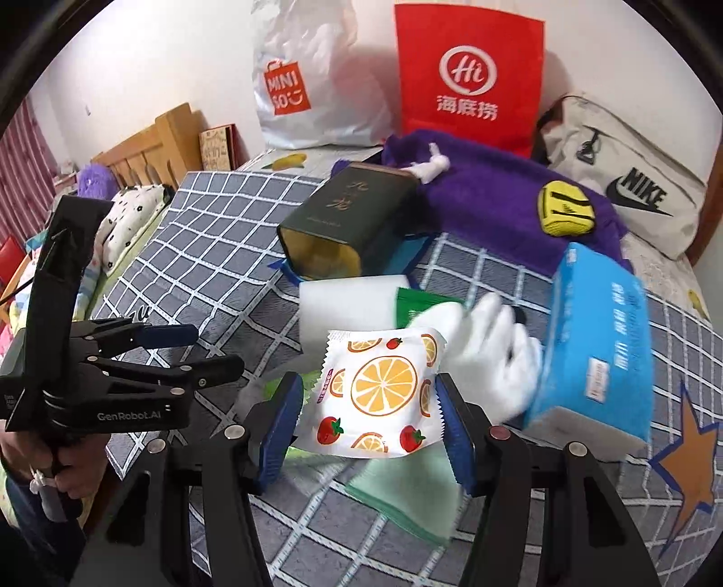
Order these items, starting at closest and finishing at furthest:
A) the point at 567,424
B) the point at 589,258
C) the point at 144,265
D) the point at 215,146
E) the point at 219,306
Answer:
the point at 567,424 → the point at 589,258 → the point at 219,306 → the point at 144,265 → the point at 215,146

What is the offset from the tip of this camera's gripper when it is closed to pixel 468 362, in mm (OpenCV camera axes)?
(63, -2, 36)

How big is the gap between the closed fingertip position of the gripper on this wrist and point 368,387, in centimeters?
1.9

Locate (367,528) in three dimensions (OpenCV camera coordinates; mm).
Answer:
(0, 137, 131)

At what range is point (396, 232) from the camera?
0.244 meters

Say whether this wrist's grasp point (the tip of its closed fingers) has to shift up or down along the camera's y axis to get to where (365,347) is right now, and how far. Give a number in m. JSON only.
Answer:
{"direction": "up", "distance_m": 0.018}

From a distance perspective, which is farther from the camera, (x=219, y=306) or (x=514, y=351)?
(x=219, y=306)

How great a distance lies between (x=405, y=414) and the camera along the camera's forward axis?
0.334ft

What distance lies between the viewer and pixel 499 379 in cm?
16.2

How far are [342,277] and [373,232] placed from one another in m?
0.045

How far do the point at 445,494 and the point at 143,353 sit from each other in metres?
0.290

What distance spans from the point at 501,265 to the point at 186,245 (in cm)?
37.7

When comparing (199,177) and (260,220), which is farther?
(199,177)

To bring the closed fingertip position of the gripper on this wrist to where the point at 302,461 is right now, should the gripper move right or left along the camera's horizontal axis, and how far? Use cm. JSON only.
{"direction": "left", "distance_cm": 4.3}

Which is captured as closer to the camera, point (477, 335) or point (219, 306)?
point (477, 335)

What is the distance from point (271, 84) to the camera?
13.10 inches

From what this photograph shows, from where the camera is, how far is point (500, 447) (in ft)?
0.215

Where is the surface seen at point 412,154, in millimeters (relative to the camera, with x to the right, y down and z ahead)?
(69, -234, 378)

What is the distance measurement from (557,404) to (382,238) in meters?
0.172

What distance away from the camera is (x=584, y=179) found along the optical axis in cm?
29.3

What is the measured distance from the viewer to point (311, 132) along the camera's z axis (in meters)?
0.401

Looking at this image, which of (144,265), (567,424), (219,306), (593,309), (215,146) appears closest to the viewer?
(567,424)

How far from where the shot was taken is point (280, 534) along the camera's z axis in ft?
0.418

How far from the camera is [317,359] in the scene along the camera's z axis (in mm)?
178

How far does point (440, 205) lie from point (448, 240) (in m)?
0.037

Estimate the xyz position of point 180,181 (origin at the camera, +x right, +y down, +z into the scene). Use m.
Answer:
(-0.677, -0.456, 0.762)

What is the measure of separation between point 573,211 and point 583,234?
0.149 feet
